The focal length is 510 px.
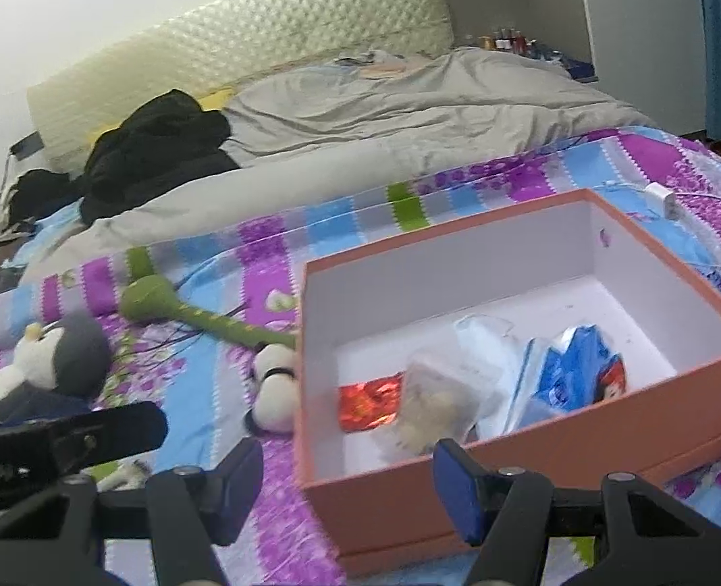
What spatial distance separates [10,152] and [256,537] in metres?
2.277

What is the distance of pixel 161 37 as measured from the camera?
1.739 meters

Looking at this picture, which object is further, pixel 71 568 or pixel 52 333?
pixel 52 333

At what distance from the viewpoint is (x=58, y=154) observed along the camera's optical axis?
1.851 meters

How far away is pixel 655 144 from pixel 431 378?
2.032ft

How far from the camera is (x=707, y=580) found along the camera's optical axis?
51 millimetres

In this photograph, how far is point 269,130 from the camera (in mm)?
1170

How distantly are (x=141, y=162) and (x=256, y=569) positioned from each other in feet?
3.458

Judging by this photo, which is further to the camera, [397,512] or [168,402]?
[168,402]

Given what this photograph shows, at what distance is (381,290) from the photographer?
0.559 m

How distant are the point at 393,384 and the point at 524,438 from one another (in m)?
0.225

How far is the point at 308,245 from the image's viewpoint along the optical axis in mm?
793

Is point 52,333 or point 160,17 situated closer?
point 52,333

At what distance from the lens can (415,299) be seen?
570mm

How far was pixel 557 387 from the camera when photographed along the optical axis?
0.382 metres

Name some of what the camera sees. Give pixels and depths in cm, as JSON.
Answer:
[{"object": "open orange box", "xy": [565, 450], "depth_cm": 28.1}, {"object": "small panda plush", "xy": [276, 395], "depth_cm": 48.9}, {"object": "grey penguin plush", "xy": [50, 365], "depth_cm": 57.9}, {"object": "long green plush", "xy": [178, 311], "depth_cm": 71.6}, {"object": "white charger", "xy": [664, 200], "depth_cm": 61.2}]

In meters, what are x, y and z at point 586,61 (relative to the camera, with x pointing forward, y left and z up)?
(1.733, -0.912, 0.952)

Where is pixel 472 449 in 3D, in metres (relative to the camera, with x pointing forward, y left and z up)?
(0.272, -0.065, -0.089)
